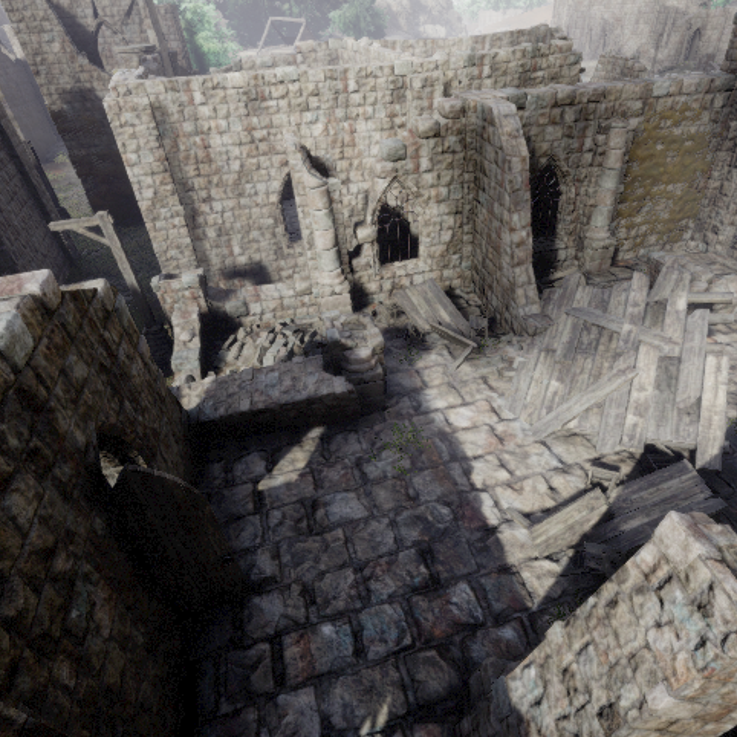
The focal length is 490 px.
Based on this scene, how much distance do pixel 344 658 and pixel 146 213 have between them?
1580cm

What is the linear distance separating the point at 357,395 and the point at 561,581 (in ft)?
19.7

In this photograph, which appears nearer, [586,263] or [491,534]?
[491,534]

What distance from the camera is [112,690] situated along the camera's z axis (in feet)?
18.8

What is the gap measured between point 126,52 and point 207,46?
1248 inches

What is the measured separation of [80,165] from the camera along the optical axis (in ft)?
95.0

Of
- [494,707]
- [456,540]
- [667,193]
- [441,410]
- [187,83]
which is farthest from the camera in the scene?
[667,193]

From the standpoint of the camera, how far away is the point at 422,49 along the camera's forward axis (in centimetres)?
2603

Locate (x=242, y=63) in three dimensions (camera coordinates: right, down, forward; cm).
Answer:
(-579, -1429, 2463)

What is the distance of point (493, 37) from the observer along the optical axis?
87.1 feet

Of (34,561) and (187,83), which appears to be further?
(187,83)

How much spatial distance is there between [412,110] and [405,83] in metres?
0.87

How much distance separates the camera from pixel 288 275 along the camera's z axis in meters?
20.4

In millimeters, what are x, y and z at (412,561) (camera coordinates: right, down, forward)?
(870, 3756, 9215)

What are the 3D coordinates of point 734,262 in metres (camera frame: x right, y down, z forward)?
(14.05, -4.06, 17.81)

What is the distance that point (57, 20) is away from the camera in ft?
84.3

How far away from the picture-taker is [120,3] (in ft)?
98.9

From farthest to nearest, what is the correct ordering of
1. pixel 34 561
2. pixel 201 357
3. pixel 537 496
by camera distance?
pixel 201 357
pixel 537 496
pixel 34 561

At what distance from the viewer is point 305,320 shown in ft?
56.4

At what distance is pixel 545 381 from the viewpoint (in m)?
12.6

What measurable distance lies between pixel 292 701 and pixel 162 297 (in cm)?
1224

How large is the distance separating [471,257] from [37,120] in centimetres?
4639

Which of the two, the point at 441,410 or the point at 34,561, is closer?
the point at 34,561
